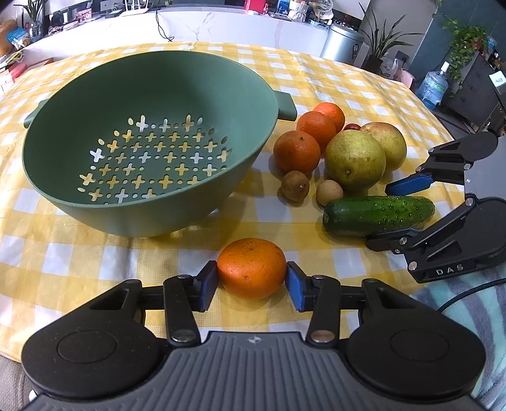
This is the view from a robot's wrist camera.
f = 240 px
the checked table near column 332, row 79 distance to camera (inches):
16.5
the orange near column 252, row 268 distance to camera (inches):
5.2
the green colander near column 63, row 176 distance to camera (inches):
5.8
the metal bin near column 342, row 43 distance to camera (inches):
47.2
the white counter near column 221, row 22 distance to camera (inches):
47.1
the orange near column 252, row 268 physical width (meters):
0.042
